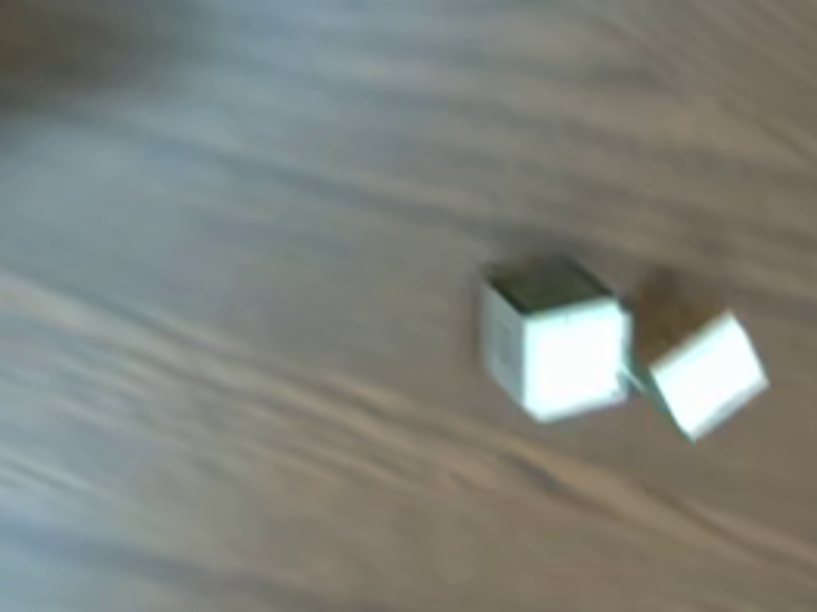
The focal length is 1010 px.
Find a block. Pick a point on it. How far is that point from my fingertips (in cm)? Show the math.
Where the fingertips would meet: at (342, 611), depth ≈ 9.5 cm
Block: at (551, 312), depth ≈ 27.5 cm
Ahead = object depth − fingertip depth = 27.5 − 9.5 = 18.0 cm
Right of the fingertips ≈ 5.5 cm
Down from the fingertips ≈ -1.8 cm
Total distance = √(ahead² + right² + down²) = √(18.0² + 5.5² + (-1.8)²) = 18.9 cm
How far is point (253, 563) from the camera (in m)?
0.31
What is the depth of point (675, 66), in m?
0.29
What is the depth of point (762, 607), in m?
0.40
